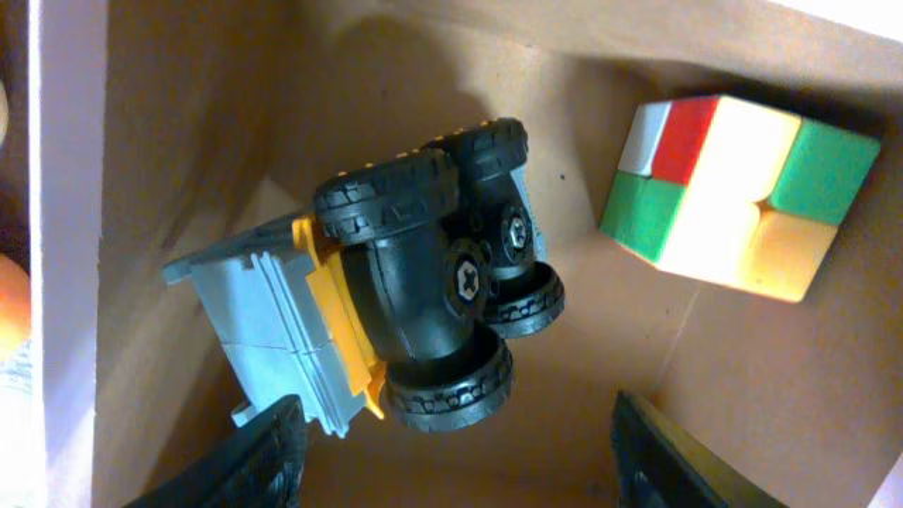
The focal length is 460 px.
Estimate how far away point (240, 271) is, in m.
0.097
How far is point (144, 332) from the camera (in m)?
0.110
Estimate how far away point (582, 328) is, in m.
0.195
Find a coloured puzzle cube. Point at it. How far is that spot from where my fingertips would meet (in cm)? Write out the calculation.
Where the fingertips would meet: pixel (446, 420), depth ≈ 9.5 cm
Coloured puzzle cube: pixel (741, 175), depth ≈ 12.7 cm
Forward = object depth - fingertip depth = 12.7 - 9.5 = 3.2 cm
Right of the fingertips ≈ 8.2 cm
Down from the fingertips ≈ -5.6 cm
Total distance = sqrt(forward^2 + right^2 + down^2) = sqrt(3.2^2 + 8.2^2 + (-5.6)^2) = 10.4 cm
